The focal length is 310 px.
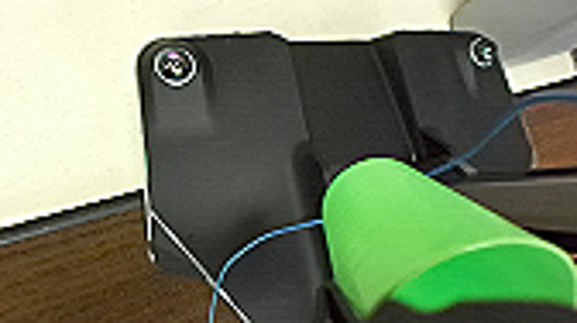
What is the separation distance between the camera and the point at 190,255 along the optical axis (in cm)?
37.6

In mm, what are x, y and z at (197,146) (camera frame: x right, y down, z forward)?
(-121, -21, 414)

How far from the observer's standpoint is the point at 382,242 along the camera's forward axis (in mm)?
141

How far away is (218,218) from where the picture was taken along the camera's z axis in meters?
0.394

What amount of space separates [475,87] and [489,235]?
535 millimetres

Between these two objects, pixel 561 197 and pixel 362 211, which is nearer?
pixel 362 211

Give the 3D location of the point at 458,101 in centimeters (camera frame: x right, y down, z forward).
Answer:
(29.8, -10.6, 54.5)

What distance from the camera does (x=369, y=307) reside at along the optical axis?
0.415ft

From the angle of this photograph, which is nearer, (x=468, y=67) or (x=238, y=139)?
(x=238, y=139)

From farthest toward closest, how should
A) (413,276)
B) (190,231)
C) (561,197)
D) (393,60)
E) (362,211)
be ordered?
(393,60)
(190,231)
(561,197)
(362,211)
(413,276)

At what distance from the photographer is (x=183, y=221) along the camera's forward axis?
1.268 ft

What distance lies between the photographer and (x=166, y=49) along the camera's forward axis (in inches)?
16.64

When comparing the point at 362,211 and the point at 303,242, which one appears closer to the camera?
the point at 362,211

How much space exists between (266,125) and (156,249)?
0.213 m

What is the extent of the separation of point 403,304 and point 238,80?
1.316ft

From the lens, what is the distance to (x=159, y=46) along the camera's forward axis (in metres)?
0.423

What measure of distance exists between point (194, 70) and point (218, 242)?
23.5 cm

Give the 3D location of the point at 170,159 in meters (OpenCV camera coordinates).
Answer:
(-0.153, -0.002, 0.402)

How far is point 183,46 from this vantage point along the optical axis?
1.421 feet

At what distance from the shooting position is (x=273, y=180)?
419 millimetres

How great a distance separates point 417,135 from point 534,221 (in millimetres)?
299

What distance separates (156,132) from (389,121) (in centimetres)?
37.2

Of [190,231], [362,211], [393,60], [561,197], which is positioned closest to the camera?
[362,211]
